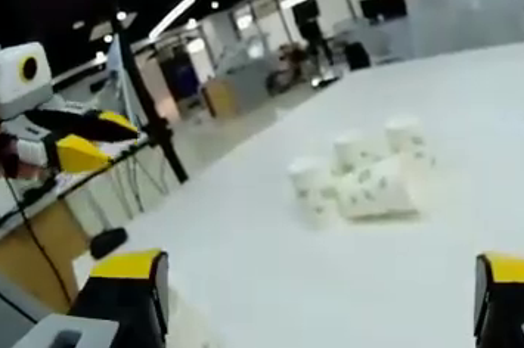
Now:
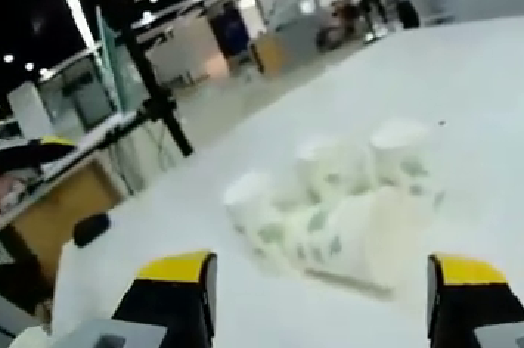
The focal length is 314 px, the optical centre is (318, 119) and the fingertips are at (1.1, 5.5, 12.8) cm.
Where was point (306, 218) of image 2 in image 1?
[355, 175]
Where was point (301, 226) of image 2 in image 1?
[353, 180]
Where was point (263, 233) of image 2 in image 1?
[323, 193]
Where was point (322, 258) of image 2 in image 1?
[372, 196]
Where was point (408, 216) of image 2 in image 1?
[414, 174]
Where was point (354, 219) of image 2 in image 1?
[391, 168]
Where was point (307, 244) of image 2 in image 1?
[360, 190]
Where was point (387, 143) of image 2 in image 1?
[399, 125]
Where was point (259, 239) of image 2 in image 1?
[319, 198]
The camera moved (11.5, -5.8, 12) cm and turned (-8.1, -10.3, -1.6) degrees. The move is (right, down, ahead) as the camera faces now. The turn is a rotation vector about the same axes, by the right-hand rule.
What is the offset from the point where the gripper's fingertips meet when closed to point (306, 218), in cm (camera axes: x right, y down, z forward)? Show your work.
Match in image 1: (355, 175)
Lens distortion: small
With the camera's turn undone = (355, 175) rotated by (8.1, 10.3, 1.6) degrees = (412, 133)
Parallax in x = 412 - 306 = 106 px
Pixels from centre = 412 - 318 = 94 px
Depth = (focal length * move right - pixels from centre * move ahead) / parallax = (314 * 11.5 - 94 * 12) / 106 = (3611 - 1128) / 106 = 2483 / 106 = 23.4 cm
Right of the camera ≈ -0.9 cm
Down from the camera ≈ 7.7 cm
From the fingertips = (right, down, depth) - fingertips = (-0.9, 7.7, 23.4) - (1.1, 5.5, 12.8) = (-2.0, 2.2, 10.6) cm
Between the fingers? no
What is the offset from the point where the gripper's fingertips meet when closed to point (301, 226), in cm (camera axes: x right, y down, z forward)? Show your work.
Match in image 1: (353, 180)
Lens distortion: small
With the camera's turn undone = (353, 180) rotated by (8.1, 10.3, 1.6) degrees = (410, 138)
Parallax in x = 410 - 301 = 109 px
Pixels from centre = 410 - 318 = 92 px
Depth = (focal length * move right - pixels from centre * move ahead) / parallax = (314 * 11.5 - 92 * 12) / 109 = (3611 - 1104) / 109 = 2507 / 109 = 23.0 cm
Right of the camera ≈ -1.3 cm
Down from the camera ≈ 8.2 cm
From the fingertips = (right, down, depth) - fingertips = (-1.3, 8.2, 23.0) - (1.1, 5.5, 12.8) = (-2.4, 2.7, 10.2) cm
Between the fingers? no
